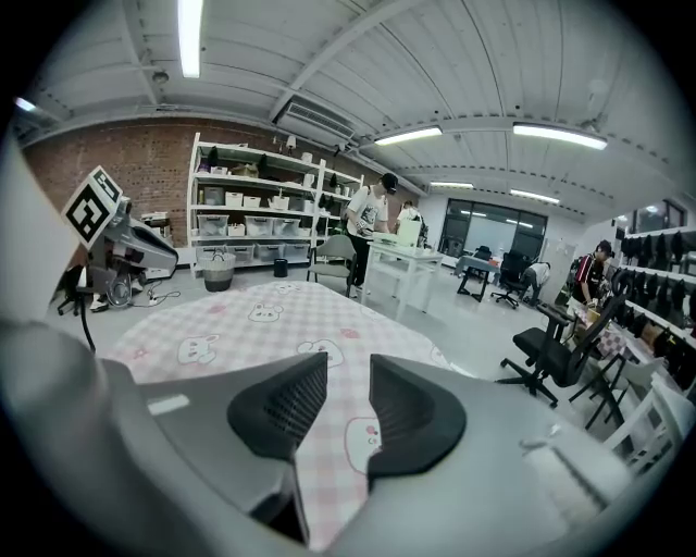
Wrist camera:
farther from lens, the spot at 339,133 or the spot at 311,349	the spot at 339,133
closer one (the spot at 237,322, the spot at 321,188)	the spot at 237,322
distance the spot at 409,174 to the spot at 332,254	3.57m
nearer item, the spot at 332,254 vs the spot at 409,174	the spot at 332,254
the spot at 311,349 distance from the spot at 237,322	0.18m
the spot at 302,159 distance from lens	2.24m
